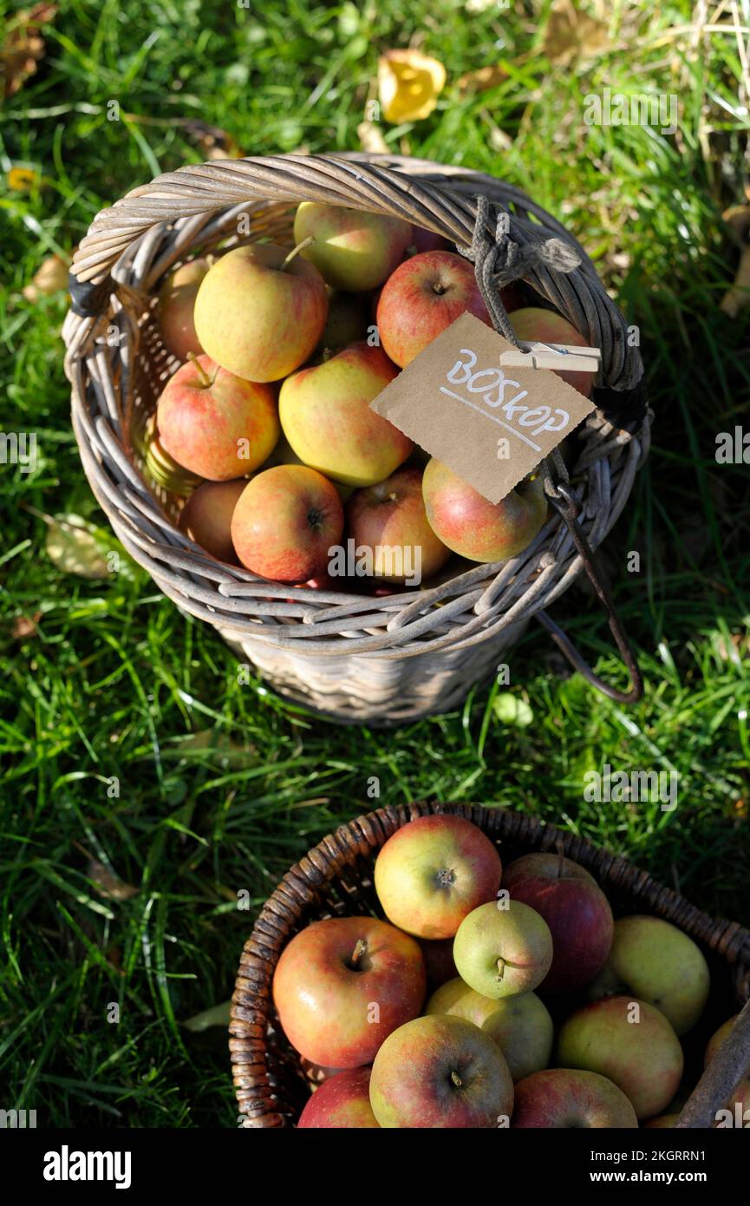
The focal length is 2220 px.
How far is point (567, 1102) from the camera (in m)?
1.129
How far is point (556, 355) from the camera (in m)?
1.103
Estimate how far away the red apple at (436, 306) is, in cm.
121.4
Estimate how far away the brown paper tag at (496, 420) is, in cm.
112.0
